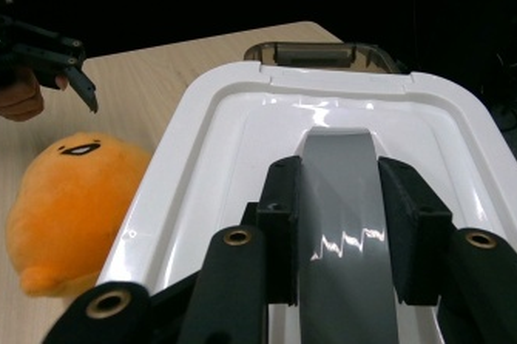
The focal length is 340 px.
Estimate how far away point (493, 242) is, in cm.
6.6
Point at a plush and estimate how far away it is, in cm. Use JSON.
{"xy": [73, 205], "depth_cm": 24.4}
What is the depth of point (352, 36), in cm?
172.9
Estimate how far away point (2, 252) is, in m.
0.318
